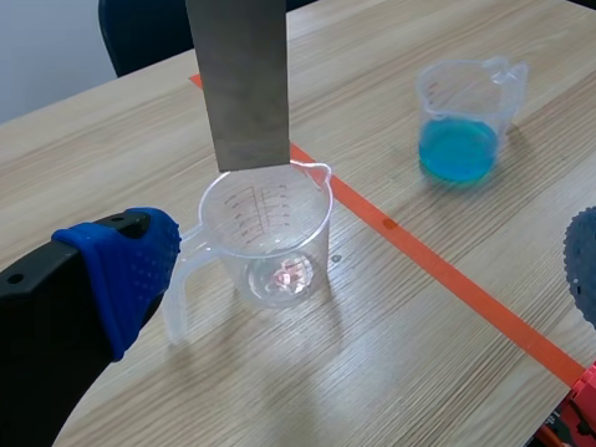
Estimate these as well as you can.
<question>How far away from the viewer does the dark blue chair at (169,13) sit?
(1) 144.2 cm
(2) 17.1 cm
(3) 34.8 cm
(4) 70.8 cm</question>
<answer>4</answer>
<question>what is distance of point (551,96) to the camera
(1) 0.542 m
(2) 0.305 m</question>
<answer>1</answer>
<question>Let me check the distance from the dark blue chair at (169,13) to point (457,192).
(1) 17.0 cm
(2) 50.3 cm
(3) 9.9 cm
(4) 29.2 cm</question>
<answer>2</answer>
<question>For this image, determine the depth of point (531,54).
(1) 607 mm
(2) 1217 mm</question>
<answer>1</answer>
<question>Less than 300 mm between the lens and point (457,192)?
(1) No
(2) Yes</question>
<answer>1</answer>
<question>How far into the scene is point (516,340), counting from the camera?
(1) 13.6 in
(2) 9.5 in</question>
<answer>1</answer>
